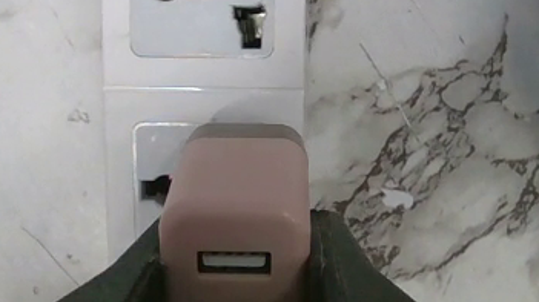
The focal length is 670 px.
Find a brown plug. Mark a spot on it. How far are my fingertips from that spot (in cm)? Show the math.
Where the fingertips would meet: at (245, 227), depth ≈ 14.9 cm
Brown plug: at (232, 224), depth ≈ 11.0 cm
Forward = object depth − fingertip depth = 11.0 − 14.9 = -3.9 cm
Right of the fingertips ≈ 0.0 cm
Down from the fingertips ≈ -0.5 cm
Distance = √(forward² + right² + down²) = √((-3.9)² + 0.0² + (-0.5)²) = 3.9 cm
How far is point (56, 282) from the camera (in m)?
0.200
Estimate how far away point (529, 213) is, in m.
0.189
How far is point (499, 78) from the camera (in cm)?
18.3
